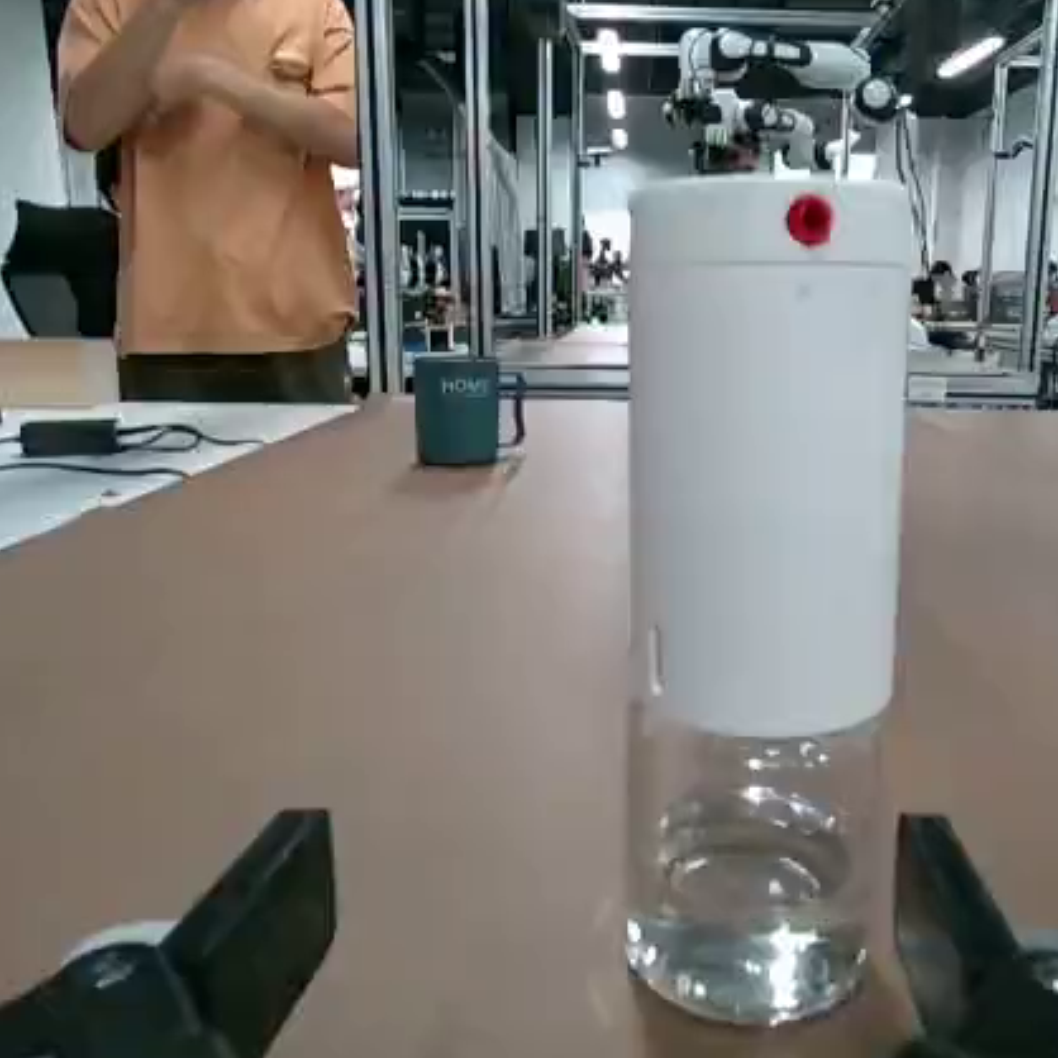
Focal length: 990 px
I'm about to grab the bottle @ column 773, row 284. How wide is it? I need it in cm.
about 5.7cm

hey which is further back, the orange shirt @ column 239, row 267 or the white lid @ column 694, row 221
the orange shirt

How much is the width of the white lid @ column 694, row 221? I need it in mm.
about 15mm

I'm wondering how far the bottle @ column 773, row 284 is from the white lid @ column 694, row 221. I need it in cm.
about 1.9cm

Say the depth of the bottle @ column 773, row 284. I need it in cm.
about 18.4cm

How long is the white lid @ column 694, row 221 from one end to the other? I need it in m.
about 0.055m

